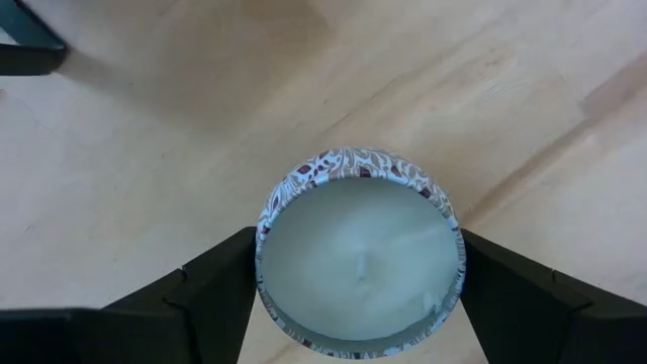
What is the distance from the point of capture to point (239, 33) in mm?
100

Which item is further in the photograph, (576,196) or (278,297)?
(576,196)

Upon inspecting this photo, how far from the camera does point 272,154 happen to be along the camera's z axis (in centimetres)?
11.2

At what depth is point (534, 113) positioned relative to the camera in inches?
4.19

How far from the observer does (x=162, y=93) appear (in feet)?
0.349

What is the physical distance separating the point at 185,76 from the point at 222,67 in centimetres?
1.3

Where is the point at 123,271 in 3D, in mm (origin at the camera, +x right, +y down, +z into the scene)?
(-80, 34, 129)

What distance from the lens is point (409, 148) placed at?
0.364ft

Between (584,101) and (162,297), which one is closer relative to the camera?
(162,297)

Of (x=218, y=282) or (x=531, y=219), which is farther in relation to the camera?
(x=531, y=219)

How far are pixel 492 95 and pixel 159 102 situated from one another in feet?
0.357

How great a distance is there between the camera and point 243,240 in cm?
9.4

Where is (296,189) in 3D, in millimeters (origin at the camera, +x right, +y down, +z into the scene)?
(-7, 1, 80)

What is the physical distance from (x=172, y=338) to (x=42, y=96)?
0.102 meters

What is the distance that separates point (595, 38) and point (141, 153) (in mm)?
151

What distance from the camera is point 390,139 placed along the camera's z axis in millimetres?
110

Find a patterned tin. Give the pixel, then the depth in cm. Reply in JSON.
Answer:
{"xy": [360, 268], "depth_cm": 8.9}

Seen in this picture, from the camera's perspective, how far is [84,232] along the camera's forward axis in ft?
0.405
